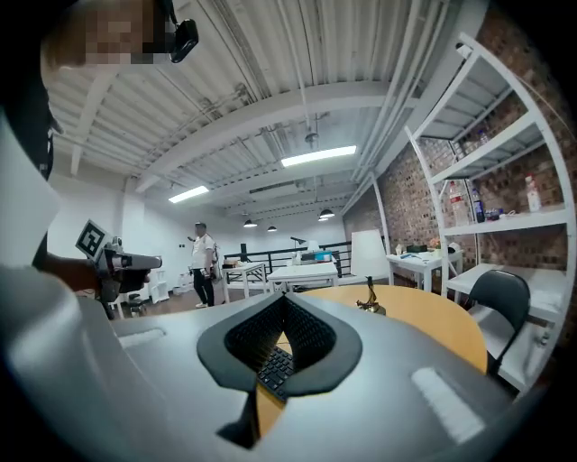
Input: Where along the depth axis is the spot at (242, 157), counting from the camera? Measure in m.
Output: Estimated at 2.898m.
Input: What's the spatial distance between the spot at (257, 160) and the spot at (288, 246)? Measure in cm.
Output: Estimated: 362.9cm.
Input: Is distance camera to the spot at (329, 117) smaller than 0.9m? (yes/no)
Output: No.
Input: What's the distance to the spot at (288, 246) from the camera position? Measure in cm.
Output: Roughly 564.3cm.
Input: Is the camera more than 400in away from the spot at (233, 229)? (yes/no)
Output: No.
